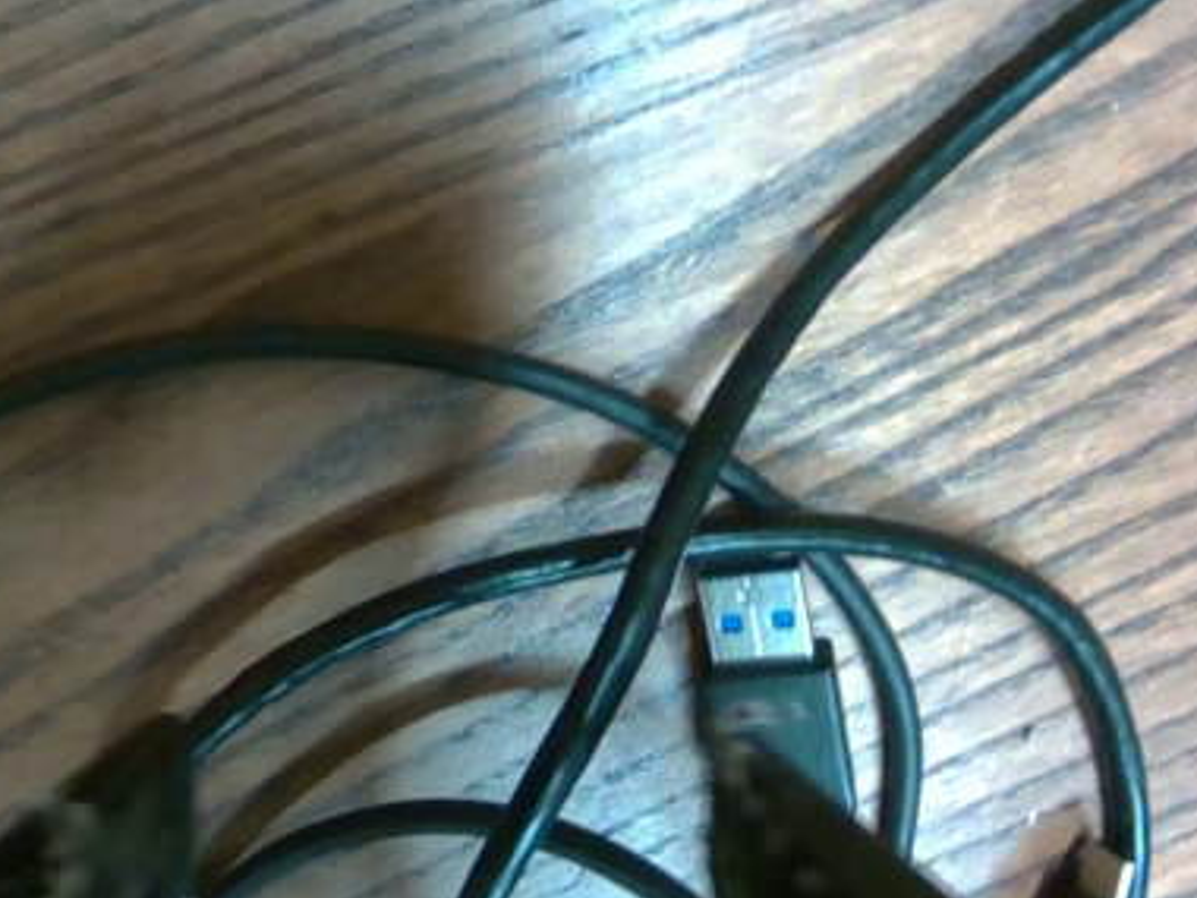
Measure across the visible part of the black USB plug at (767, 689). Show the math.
True size ≈ 1.6 cm
Endpoints: (704, 694), (836, 684)
Size in pixels = √((836 − 704)² + (694 − 684)²) = 132 px
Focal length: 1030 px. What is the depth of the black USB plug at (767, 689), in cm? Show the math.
Depth = focal length × true size ÷ size in pixels = 1030 × 1.6 ÷ 132 = 12.5 cm
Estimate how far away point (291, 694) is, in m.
0.129
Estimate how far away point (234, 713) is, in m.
0.126
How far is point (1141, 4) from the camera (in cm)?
11.0
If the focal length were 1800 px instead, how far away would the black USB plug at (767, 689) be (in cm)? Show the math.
Depth = focal length × true size ÷ size in pixels = 1800 × 1.6 ÷ 132 = 21.8 cm
